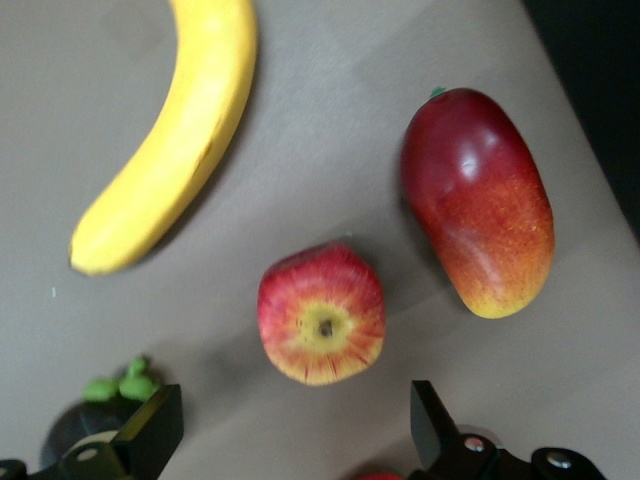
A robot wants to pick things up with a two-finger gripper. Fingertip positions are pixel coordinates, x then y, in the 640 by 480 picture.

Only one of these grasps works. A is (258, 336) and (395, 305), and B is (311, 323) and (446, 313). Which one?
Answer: A

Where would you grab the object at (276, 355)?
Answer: [[245, 308], [398, 297]]

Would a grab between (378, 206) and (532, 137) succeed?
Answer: Yes

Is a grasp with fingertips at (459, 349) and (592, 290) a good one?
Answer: No

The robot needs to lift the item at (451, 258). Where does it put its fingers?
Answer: [[404, 246], [539, 164]]

